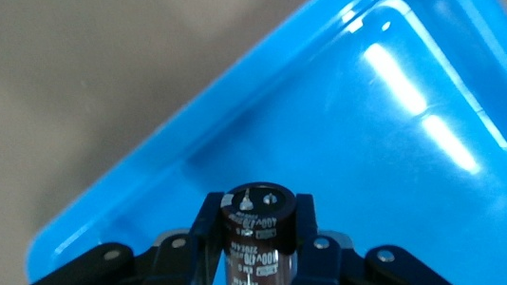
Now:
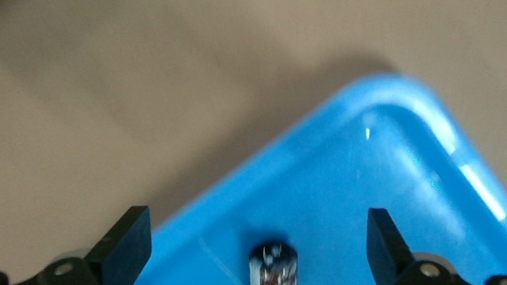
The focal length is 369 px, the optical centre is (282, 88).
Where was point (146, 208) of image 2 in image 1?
on the gripper
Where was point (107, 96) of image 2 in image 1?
out of view
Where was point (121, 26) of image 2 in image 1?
out of view
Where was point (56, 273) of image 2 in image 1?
on the gripper
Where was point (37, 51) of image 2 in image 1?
out of view
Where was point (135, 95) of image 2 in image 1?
out of view
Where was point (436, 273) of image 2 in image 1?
on the gripper
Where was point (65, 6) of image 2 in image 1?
out of view
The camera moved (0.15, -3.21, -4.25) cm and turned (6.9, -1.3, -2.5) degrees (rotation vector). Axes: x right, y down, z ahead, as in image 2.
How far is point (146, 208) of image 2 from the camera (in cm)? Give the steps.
Same point in image 1: it moves with the camera, so can't triangulate
Depth by eye ≈ 14.7 cm
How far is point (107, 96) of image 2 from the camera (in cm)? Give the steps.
Same point in image 1: out of view, so can't triangulate
Depth by eye ≈ 22.4 cm
